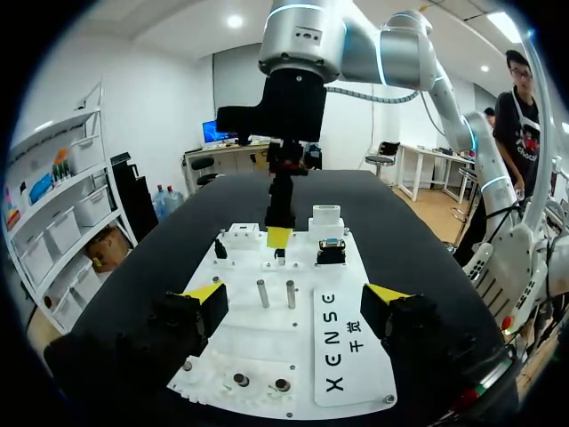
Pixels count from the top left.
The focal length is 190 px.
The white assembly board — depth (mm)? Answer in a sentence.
It's 158 mm away.
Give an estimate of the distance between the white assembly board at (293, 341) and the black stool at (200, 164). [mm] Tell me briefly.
2294 mm or so.
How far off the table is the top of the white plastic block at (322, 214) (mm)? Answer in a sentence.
Its top is 60 mm up.
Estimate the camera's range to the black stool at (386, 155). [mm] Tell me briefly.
Somewhere near 1944 mm.
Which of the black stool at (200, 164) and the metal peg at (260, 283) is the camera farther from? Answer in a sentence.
The black stool lies farther out.
